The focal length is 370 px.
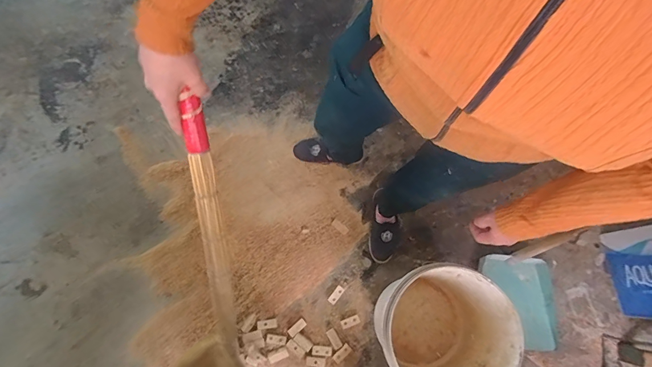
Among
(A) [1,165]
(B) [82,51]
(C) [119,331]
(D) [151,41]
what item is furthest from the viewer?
(B) [82,51]

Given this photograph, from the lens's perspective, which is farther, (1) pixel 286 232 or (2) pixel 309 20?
(2) pixel 309 20

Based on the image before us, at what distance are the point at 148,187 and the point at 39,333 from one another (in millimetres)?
544

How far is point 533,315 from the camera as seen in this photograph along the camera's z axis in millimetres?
1143

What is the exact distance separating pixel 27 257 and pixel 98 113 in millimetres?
540

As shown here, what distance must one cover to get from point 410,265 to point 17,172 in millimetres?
1386

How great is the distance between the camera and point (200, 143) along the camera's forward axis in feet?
1.783

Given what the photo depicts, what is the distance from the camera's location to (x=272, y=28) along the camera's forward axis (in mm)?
1487

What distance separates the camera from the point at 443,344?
45.52 inches

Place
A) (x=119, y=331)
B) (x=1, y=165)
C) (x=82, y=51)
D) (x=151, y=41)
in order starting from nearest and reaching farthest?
(x=151, y=41), (x=119, y=331), (x=1, y=165), (x=82, y=51)

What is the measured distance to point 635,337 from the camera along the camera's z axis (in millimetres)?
1159

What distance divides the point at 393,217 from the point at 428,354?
437mm

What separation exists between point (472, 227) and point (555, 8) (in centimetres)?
54.8

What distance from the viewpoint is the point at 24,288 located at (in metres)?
1.184

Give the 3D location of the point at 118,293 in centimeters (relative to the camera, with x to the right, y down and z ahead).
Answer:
(-66.5, 35.3, 118.1)

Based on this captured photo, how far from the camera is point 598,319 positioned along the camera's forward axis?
46.54 inches

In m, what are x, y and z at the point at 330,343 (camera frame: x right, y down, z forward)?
(0.015, 0.502, 1.153)

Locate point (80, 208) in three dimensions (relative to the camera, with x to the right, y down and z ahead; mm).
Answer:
(-854, 88, 1280)

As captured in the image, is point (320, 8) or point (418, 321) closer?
point (418, 321)

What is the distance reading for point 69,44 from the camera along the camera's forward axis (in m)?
1.439

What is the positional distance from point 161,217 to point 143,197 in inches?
3.73

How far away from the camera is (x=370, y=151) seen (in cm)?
134.4

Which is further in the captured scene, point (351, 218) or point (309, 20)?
point (309, 20)
